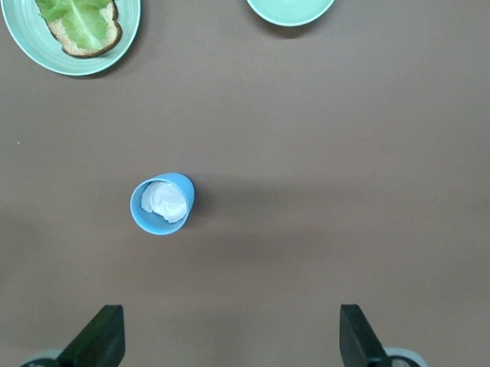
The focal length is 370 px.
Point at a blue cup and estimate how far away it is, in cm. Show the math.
Pixel: (153, 223)
Edges: (130, 203), (193, 203)
Apparent size = 193 - 130 = 63 px
Actual size ~ 8.5 cm
Depth = focal length * actual size / apparent size = 370 * 8.5 / 63 = 49.9 cm
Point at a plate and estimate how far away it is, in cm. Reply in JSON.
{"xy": [27, 26], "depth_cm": 53.6}
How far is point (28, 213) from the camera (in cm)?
60.6
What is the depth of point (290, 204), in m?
0.596
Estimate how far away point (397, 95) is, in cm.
55.9
